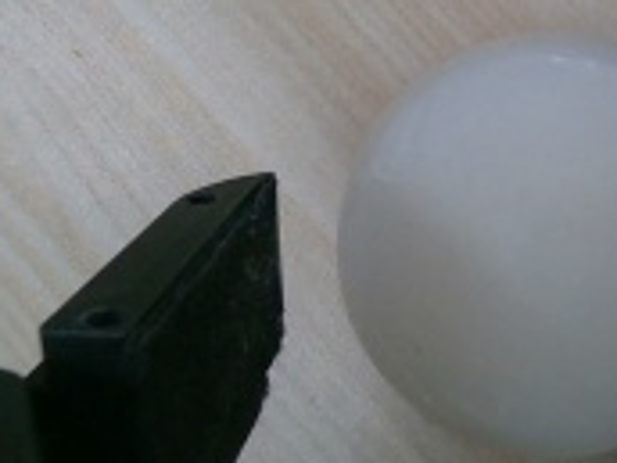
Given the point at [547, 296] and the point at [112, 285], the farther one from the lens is the point at [547, 296].
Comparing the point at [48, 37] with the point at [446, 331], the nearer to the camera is the point at [446, 331].
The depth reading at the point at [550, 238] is 108 millimetres.
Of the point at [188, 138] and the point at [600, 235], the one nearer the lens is the point at [600, 235].
